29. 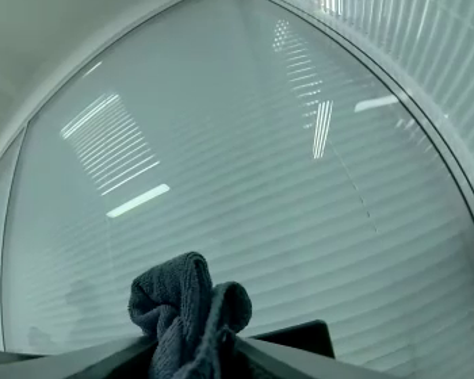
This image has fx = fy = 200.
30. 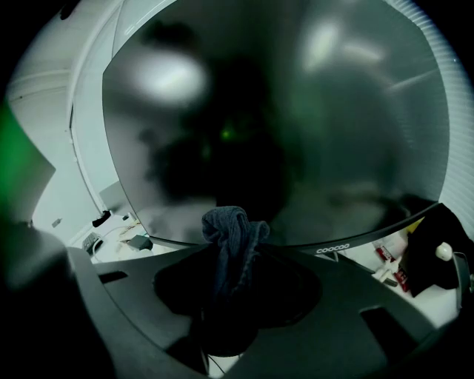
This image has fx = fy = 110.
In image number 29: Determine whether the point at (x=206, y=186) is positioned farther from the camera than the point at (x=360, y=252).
Yes
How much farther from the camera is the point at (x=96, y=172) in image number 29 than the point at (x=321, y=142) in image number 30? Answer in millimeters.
376 mm
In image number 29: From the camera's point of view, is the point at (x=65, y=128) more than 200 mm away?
Yes
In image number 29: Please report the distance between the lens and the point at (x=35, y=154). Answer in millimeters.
About 612 mm
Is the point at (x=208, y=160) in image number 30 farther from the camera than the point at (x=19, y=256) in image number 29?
No
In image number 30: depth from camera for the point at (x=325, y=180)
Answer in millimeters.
About 85 mm
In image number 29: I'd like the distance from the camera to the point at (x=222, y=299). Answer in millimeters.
About 92 mm
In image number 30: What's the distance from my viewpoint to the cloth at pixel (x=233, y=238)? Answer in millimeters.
About 86 mm
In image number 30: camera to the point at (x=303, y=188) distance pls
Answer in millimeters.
About 92 mm
